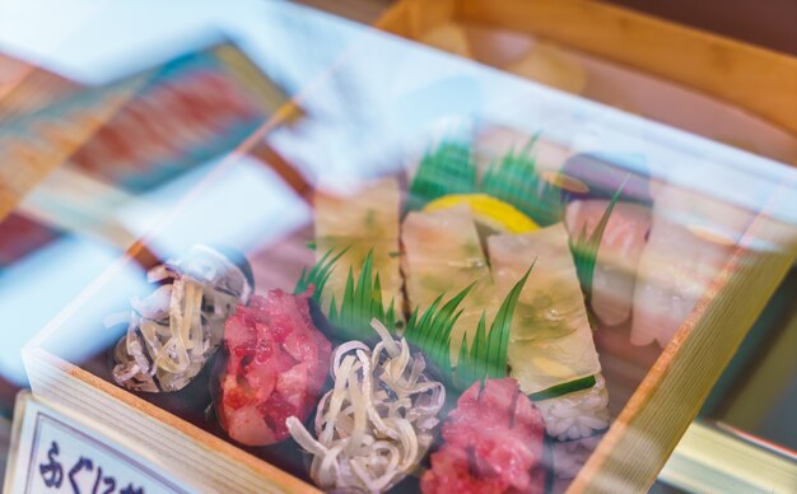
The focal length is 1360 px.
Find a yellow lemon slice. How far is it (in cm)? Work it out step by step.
Position in the image: (488, 211)
Edges: (433, 200), (539, 227)
Span in the image = sqrt((539 - 433)^2 + (227 - 200)^2) = 109 px
Physical span: about 4.4 cm
Distance = focal length * physical span / span in the image = 1360 * 4.4 / 109 = 54.9 cm
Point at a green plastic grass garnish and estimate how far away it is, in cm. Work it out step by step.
Position in the image: (494, 181)
Edges: (418, 168), (562, 194)
Span in the image = sqrt((562 - 418)^2 + (194 - 168)^2) = 146 px
Physical span: about 6.2 cm
Distance = focal length * physical span / span in the image = 1360 * 6.2 / 146 = 57.8 cm
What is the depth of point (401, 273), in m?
0.530
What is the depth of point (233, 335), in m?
0.472
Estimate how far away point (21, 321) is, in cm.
50.1
